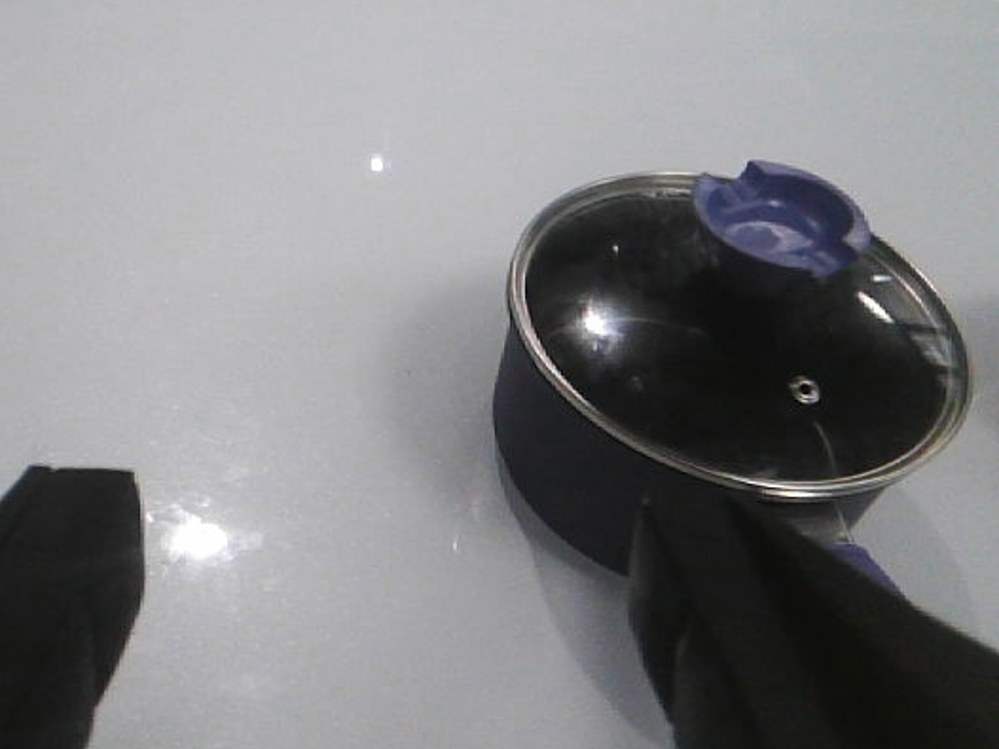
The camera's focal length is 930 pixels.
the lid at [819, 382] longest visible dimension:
0.16m
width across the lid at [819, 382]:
0.11m
